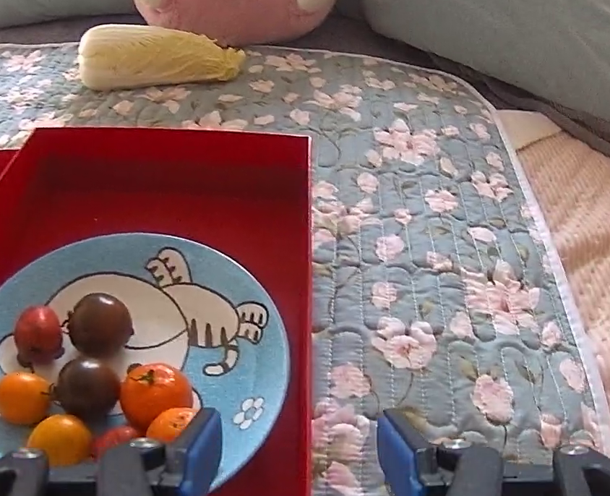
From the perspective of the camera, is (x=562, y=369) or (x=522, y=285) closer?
(x=562, y=369)

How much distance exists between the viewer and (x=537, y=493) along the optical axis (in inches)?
3.22

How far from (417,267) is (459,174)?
0.146m

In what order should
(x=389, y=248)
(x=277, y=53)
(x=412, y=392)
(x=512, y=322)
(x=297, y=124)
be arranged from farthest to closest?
(x=277, y=53), (x=297, y=124), (x=389, y=248), (x=512, y=322), (x=412, y=392)

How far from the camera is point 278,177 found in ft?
1.411

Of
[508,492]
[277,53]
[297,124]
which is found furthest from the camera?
[277,53]

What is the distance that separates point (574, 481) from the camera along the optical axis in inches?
2.88

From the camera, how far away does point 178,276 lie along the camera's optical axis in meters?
0.356

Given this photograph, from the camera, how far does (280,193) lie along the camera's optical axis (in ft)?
1.432

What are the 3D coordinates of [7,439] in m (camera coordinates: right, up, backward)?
(-0.168, -0.105, -0.255)

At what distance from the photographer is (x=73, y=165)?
0.420m

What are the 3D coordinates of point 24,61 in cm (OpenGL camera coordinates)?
(-41.2, 28.3, -68.5)

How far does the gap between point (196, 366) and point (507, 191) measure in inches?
13.26

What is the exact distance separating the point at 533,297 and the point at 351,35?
0.562 m

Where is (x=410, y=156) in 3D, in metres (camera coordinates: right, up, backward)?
(0.103, 0.090, -0.514)

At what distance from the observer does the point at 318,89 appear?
0.619 metres

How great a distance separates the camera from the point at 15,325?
0.297 m

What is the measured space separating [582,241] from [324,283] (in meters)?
0.251

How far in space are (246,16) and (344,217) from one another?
0.399 m

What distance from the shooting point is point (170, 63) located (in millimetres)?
592

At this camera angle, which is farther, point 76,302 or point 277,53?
point 277,53

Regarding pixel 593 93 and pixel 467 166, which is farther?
pixel 593 93

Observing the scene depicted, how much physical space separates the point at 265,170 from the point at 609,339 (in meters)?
0.301
